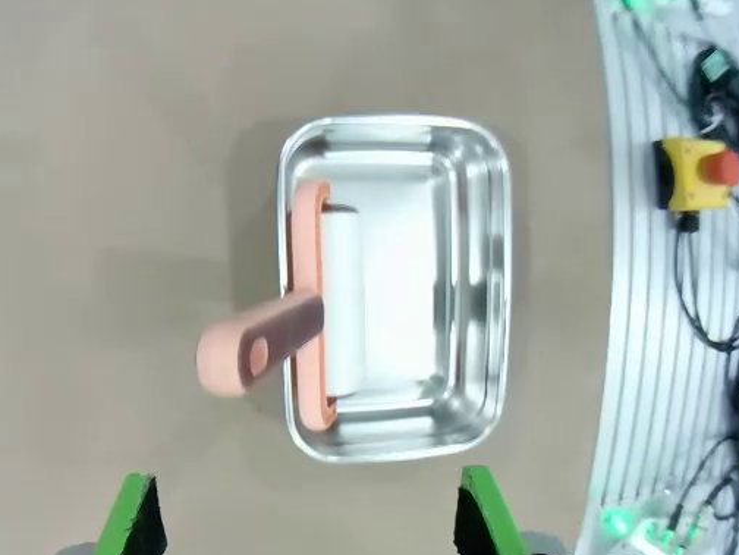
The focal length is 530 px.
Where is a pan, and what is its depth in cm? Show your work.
Position in the image: (493, 269)
Endpoints: (391, 116), (400, 458)
Apparent size = √((400 - 391)² + (458 - 116)²) = 342 px
Real size ≈ 18.7 cm
Distance = focal length × real size / apparent size = 530 × 18.7 / 342 = 29.0 cm
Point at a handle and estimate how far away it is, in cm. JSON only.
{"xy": [258, 353], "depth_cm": 17.8}
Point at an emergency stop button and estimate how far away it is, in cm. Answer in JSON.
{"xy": [706, 166], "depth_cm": 42.2}
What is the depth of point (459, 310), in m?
0.332
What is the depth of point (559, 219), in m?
0.337
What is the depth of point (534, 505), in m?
0.379
